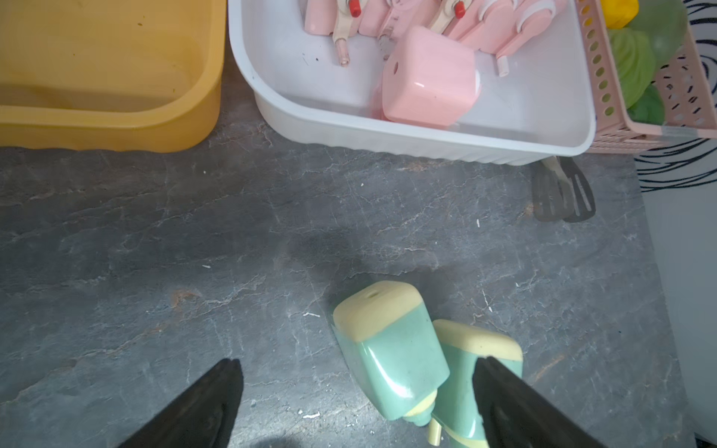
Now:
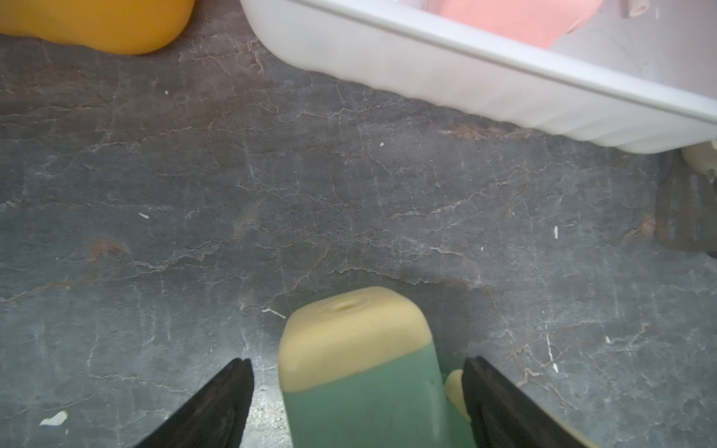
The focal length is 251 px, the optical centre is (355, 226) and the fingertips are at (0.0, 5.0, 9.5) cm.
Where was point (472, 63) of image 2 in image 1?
[415, 141]
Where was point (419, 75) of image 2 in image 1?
[382, 144]
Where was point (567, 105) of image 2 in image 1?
[470, 151]
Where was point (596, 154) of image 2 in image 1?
[494, 168]
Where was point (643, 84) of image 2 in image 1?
[506, 141]
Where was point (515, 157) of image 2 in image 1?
[446, 178]
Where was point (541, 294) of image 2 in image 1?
[475, 264]
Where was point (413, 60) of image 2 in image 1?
[381, 140]
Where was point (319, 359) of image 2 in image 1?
[372, 323]
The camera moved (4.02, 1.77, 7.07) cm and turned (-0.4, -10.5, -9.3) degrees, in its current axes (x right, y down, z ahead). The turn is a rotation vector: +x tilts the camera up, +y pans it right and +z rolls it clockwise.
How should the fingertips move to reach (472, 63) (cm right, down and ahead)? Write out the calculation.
Match in image 1: (415, 141)
Lens distortion: small
With the camera's turn undone = (415, 141) rotated by (0.4, 10.5, 9.3) degrees = (481, 149)
Shift in y = 149 - 63 = 86 px
Pixels from centre = 149 - 226 = -77 px
Depth = (focal length * move down - pixels from centre * move ahead) / shift = (251 * 1.77 - (-77) * 7.07) / 86 = (444.27 - (-544.39)) / 86 = 988.66 / 86 = 11.5 cm
Right of the camera: about 5.4 cm
Down from the camera: about -7.0 cm
From the fingertips = (right, down, depth) - fingertips = (5.4, -7.0, 11.5) - (0.0, 5.0, 9.5) = (5.4, -12.0, 2.0) cm
Between the fingers? no
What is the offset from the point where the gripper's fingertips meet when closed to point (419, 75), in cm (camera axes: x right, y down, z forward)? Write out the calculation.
Match in image 1: (382, 144)
Lens distortion: small
With the camera's turn undone = (382, 144) rotated by (0.4, 10.5, 9.3) degrees = (444, 148)
Shift in y = 148 - 75 = 73 px
Pixels from centre = 148 - 226 = -78 px
Depth = (focal length * move down - pixels from centre * move ahead) / shift = (251 * 1.77 - (-78) * 7.07) / 73 = (444.27 - (-551.46)) / 73 = 995.73 / 73 = 13.6 cm
Right of the camera: about 3.5 cm
Down from the camera: about -7.6 cm
From the fingertips = (right, down, depth) - fingertips = (3.5, -7.6, 13.6) - (0.0, 5.0, 9.5) = (3.5, -12.6, 4.1) cm
Between the fingers? no
